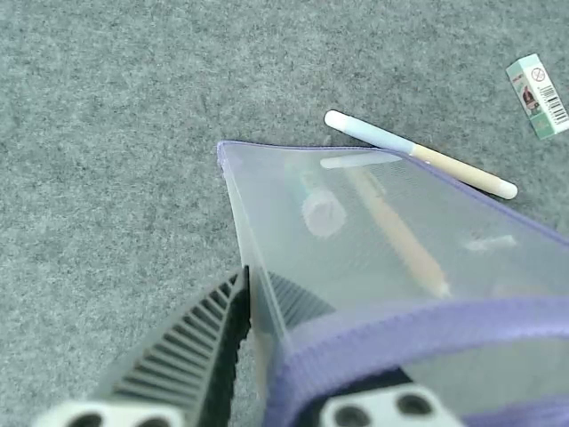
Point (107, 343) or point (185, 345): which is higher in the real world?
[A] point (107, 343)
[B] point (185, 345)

B

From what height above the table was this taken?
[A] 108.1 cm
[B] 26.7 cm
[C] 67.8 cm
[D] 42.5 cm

B

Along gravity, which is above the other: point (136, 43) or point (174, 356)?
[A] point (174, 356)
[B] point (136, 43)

A

